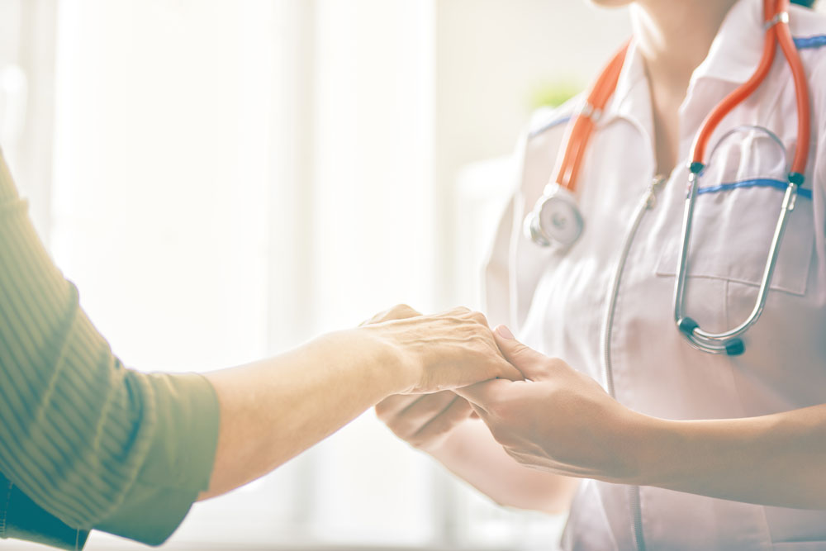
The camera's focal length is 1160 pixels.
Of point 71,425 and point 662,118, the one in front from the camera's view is point 71,425.
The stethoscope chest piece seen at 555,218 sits 1.043 m from the camera.
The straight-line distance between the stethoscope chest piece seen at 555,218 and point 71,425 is 0.490 m.
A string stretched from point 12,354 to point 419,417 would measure 0.380 m.
